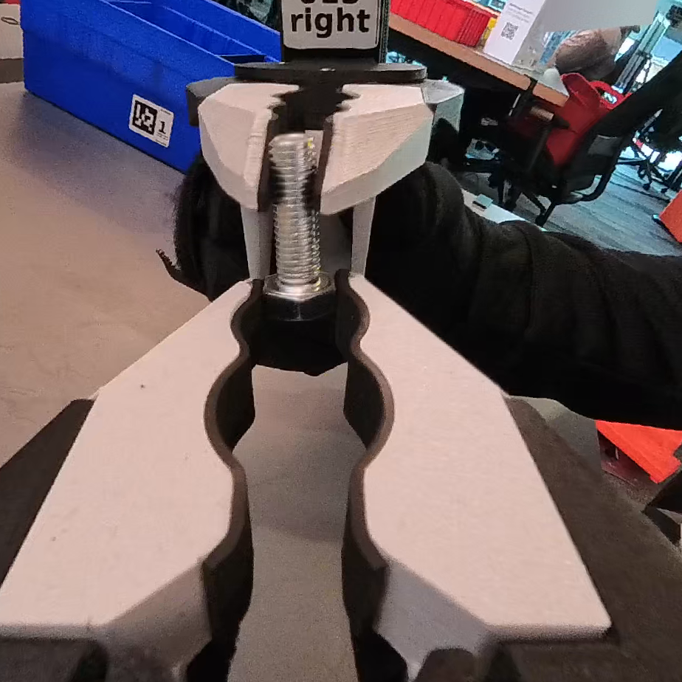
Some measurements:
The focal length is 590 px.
**Are the camera and the black sleeve at <665, 311> less than 0.45 metres apart?**
yes

**is the blue bin at <120, 66> nearer to camera compared to the silver hex nut at <293, 288>**
no

**So how far away from us is pixel <459, 395> in this picture? Answer in a sentence.**
From where the picture was taken, pixel <459, 395> is about 0.10 metres away.

**How far from the camera would you say pixel <627, 288> is? Answer in a sentence.**
The estimated depth of pixel <627, 288> from the camera is 0.33 metres.

**Calculate the distance from the silver hex nut at <293, 288> to the silver threaded bolt at <293, 204>. Answer in a sentence.**
The segment joining the silver hex nut at <293, 288> and the silver threaded bolt at <293, 204> has a length of 0.02 metres.

**For my depth test, please say which of pixel <187, 418> and the silver threaded bolt at <293, 204> is the farther object. Answer in a sentence.**
In this photo, of pixel <187, 418> and the silver threaded bolt at <293, 204>, the more distant one is the silver threaded bolt at <293, 204>.

